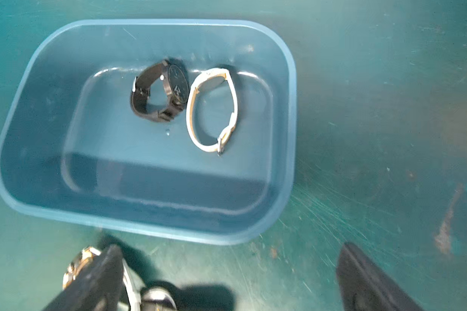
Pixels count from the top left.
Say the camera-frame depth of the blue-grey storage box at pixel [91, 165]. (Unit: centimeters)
About 26.6 centimeters
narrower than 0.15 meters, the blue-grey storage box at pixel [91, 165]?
No
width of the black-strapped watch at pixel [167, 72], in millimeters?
About 60 millimeters
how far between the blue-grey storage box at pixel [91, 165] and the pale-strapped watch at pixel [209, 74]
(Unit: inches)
About 6.0 inches
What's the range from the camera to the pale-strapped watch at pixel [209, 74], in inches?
About 9.8 inches
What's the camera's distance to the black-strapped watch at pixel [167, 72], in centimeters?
About 24.4 centimeters
